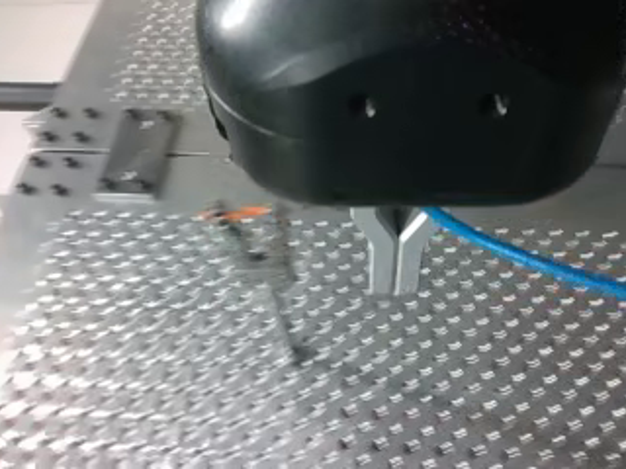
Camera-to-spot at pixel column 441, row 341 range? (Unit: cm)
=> 40.2
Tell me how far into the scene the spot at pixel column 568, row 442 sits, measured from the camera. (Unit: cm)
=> 35.6
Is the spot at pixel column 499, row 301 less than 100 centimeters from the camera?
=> Yes.
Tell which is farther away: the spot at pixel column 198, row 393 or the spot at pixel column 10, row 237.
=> spot at pixel column 10, row 237
